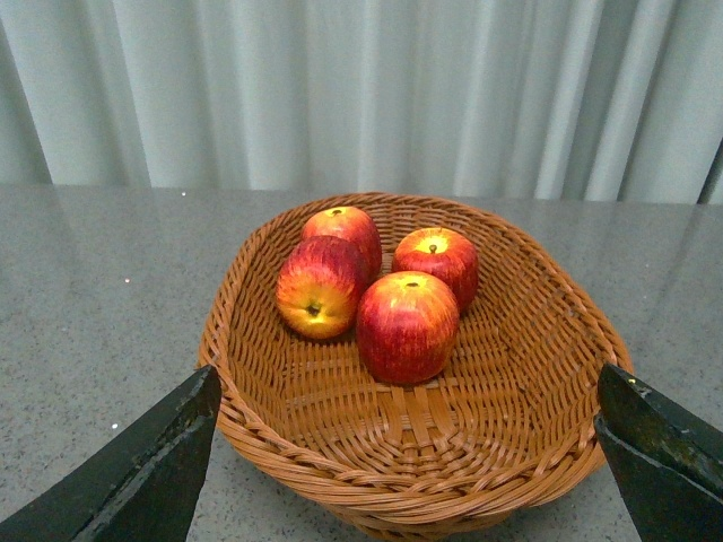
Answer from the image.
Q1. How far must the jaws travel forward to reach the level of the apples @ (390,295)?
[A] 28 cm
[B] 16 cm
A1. [B]

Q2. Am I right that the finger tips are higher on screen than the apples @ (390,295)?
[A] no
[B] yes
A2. [A]

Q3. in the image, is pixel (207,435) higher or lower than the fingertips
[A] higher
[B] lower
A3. [B]

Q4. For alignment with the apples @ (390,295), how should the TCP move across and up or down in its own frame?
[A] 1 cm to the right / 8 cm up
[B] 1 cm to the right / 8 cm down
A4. [B]

